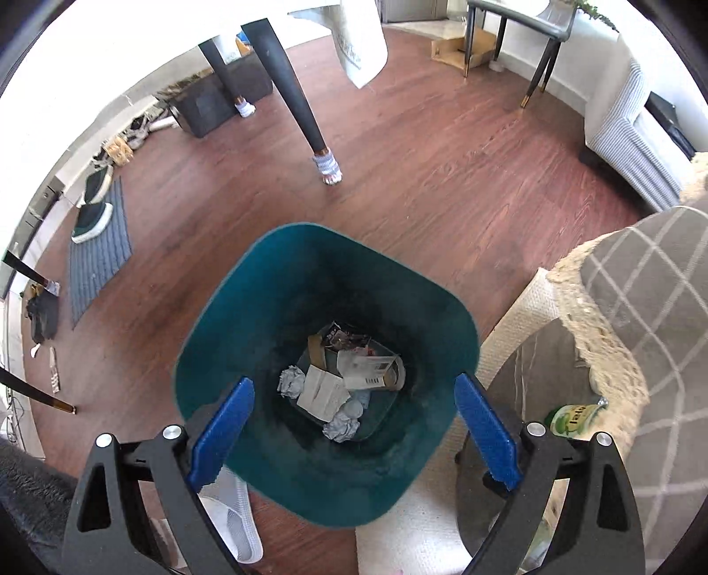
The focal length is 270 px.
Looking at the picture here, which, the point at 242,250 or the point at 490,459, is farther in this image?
the point at 242,250

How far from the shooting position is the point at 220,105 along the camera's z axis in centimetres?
68.8

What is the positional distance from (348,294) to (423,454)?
0.748 feet

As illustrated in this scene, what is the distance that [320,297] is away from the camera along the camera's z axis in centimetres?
39.6

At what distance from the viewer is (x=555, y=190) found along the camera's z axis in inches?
23.24

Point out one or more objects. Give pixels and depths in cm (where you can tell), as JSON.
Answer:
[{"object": "folded white paper sheet", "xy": [321, 394], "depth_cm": 41.7}, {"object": "torn card package", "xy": [370, 367], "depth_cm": 42.0}, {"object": "trash bin", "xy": [248, 319], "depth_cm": 28.8}, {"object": "brown wood-plank floor", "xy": [421, 155], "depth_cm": 64.1}, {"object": "grey checked cloth", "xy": [655, 283]}, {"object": "green-labelled bottle", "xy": [571, 420], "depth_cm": 23.5}]

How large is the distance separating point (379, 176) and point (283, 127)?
39.0cm

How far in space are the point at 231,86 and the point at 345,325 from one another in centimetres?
86.8

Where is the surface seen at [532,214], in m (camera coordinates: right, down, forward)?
(0.459, -0.216, 0.564)

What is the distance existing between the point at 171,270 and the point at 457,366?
2.175 ft

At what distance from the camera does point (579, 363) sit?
316 mm

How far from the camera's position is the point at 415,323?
31.1 centimetres

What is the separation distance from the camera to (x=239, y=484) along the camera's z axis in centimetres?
38.5

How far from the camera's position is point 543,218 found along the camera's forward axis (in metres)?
0.56

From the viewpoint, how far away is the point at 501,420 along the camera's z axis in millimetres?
72

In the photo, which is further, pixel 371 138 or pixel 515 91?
pixel 515 91

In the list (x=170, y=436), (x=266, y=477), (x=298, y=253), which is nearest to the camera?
(x=170, y=436)

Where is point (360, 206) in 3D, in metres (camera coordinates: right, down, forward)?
(0.016, -0.208, 0.591)
